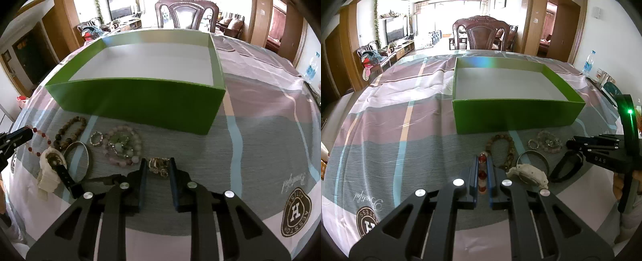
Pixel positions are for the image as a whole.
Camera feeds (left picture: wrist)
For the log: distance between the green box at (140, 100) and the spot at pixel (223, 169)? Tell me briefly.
0.118 meters or so.

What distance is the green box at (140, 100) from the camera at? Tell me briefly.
Roughly 0.122 meters from the viewpoint.

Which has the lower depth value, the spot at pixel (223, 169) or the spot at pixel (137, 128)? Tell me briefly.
The spot at pixel (223, 169) sits closer.

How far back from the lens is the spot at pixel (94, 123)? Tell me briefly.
About 0.175 meters from the camera.

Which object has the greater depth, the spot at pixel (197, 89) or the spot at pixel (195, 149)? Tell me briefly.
My answer is the spot at pixel (195, 149).

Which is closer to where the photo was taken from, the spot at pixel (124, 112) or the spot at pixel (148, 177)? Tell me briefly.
The spot at pixel (148, 177) is the nearer one.

